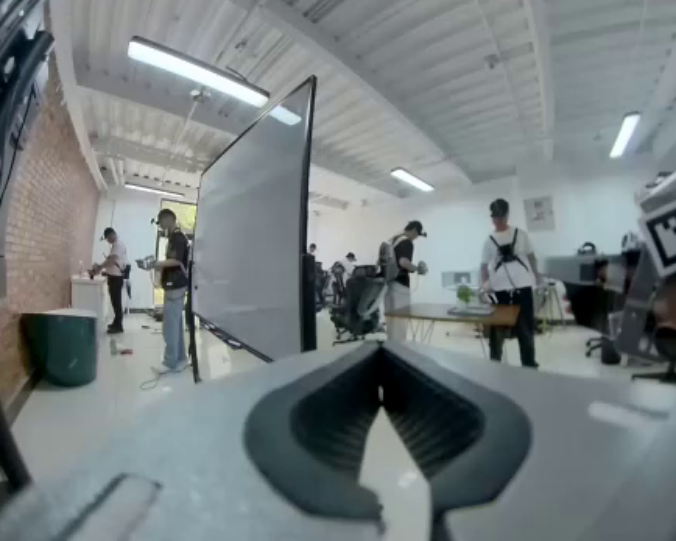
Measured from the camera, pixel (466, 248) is 3.33 meters away.
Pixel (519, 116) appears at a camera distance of 1.72 meters.
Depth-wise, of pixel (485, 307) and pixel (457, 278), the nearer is pixel (485, 307).
